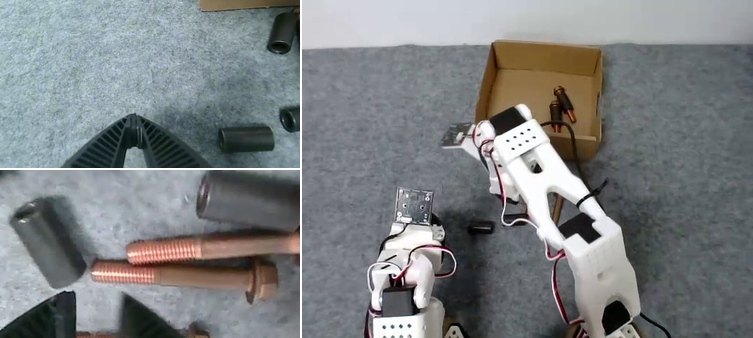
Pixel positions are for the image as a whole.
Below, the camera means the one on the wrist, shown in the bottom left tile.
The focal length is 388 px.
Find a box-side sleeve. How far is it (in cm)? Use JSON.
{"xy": [251, 199], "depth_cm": 13.4}
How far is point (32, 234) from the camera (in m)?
0.147
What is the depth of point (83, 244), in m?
0.166
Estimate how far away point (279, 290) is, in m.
0.171
